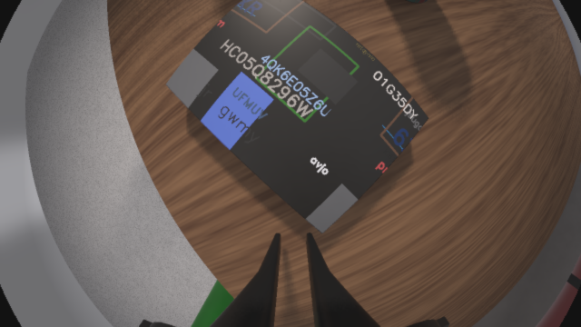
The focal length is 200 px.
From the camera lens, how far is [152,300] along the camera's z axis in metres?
1.188

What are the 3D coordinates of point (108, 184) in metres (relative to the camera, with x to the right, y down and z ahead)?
(-1.393, 0.163, 1.032)

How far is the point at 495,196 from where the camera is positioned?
14.9 cm

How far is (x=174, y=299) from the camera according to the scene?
1.150 m

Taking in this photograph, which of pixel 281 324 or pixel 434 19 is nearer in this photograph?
pixel 434 19

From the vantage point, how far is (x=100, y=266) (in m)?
1.212

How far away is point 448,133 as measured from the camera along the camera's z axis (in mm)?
144

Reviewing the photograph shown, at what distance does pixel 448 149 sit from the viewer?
14.6 centimetres

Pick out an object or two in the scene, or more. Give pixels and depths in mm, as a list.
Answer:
- box (299, 104): 116 mm

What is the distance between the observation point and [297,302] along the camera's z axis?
178mm

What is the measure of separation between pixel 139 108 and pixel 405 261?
1.055 ft

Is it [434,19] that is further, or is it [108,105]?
[108,105]

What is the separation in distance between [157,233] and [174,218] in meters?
1.252

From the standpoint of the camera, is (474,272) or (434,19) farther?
(474,272)

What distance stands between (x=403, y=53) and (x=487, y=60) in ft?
0.456

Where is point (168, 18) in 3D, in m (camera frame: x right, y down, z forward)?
(-0.131, -0.155, 0.140)

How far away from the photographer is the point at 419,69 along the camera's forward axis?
13.7cm

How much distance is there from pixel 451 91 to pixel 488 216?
17.1 cm
